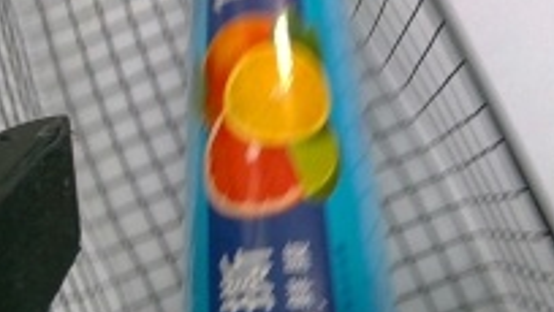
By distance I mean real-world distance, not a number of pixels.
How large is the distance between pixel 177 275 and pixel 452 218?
0.381 feet

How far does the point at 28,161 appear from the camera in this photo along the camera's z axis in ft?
0.261

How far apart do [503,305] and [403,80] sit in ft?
0.323

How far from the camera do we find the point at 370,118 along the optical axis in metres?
0.252

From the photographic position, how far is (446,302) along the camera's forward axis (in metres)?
0.241

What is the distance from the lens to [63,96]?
10.49 inches

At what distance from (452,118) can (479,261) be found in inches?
2.32

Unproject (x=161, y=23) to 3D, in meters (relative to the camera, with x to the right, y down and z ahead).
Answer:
(-0.054, -0.062, 0.268)

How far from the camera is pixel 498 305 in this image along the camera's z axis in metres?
0.239

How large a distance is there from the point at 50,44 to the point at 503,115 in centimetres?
20.4

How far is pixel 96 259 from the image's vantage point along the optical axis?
0.255 m

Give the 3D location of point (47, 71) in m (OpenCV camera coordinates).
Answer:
(-0.107, -0.039, 0.268)

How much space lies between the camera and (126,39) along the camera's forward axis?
0.268 meters

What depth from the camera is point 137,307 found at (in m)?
0.252

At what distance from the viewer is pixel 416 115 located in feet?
0.822

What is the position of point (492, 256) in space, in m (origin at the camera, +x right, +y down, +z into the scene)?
(0.086, 0.040, 0.242)

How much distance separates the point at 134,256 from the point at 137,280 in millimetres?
10

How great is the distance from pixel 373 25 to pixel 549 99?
0.259 ft
